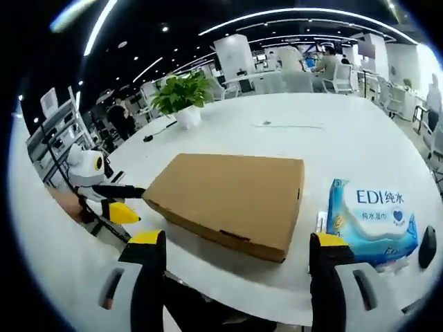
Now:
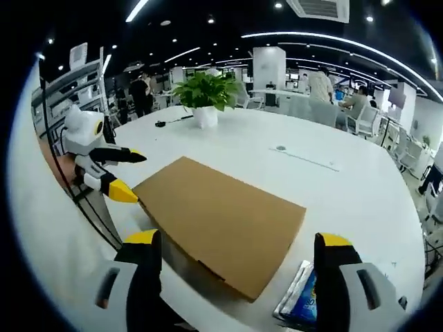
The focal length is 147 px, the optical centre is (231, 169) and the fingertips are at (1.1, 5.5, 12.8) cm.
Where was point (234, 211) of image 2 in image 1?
[239, 180]
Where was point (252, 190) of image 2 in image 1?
[252, 159]
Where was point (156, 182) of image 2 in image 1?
[162, 181]
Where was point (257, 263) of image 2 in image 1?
[274, 216]
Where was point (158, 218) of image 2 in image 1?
[174, 209]
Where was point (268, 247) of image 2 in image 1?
[279, 200]
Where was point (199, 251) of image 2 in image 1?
[218, 223]
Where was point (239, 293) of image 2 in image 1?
[267, 252]
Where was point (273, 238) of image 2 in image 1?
[280, 192]
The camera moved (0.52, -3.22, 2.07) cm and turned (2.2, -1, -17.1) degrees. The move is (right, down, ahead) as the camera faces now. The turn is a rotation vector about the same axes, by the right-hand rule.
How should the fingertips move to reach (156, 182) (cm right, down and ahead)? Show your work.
In image 1: (162, 181)
Lens distortion: too large to triangulate
Depth ≈ 27.2 cm
Right of the camera ≈ -15.4 cm
Down from the camera ≈ 2.7 cm
Offset = (right, down, depth) − fingertips = (-15.4, 2.7, 27.2) − (1.1, 5.5, 12.8) = (-16.5, -2.8, 14.4) cm
Between the fingers? no
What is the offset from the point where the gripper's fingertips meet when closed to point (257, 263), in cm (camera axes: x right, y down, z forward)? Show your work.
In image 1: (274, 216)
Lens distortion: too large to triangulate
Depth ≈ 14.2 cm
Right of the camera ≈ 3.0 cm
Down from the camera ≈ 10.9 cm
Offset = (right, down, depth) − fingertips = (3.0, 10.9, 14.2) − (1.1, 5.5, 12.8) = (1.9, 5.4, 1.4) cm
Between the fingers? no
